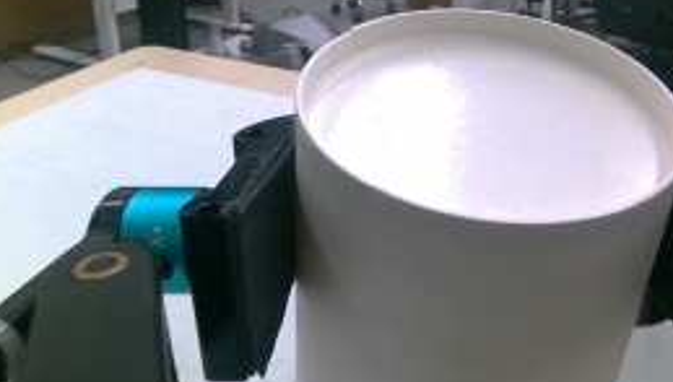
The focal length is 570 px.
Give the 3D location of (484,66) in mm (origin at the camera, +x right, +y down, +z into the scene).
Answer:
(27, -23, 99)

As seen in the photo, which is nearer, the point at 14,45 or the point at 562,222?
the point at 562,222

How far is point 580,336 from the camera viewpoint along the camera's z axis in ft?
0.259

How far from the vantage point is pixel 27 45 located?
93.33 inches

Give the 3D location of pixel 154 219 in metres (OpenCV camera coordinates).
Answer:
(-0.026, 0.004, 0.086)

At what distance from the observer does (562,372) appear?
3.20 inches

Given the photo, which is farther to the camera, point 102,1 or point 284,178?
point 102,1

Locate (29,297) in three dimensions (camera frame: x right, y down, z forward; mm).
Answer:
(-37, 13, 75)

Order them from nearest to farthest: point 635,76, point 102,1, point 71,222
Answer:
point 635,76 < point 71,222 < point 102,1

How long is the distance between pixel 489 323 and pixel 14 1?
2621 millimetres

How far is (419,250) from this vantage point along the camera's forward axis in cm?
7.3

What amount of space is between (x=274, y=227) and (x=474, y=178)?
0.031 metres

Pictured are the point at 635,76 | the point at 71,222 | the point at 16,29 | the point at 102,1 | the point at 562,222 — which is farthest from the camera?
the point at 16,29

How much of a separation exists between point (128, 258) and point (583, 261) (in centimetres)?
5.8

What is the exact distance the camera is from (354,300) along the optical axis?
0.083m

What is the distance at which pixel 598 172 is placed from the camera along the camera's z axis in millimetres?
77

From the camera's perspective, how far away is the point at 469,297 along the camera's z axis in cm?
7.4

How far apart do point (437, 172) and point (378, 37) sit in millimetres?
40

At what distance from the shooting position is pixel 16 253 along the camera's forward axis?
34.3 centimetres

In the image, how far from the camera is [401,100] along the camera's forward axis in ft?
0.299

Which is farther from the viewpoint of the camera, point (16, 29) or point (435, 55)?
point (16, 29)

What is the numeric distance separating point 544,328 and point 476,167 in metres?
0.024
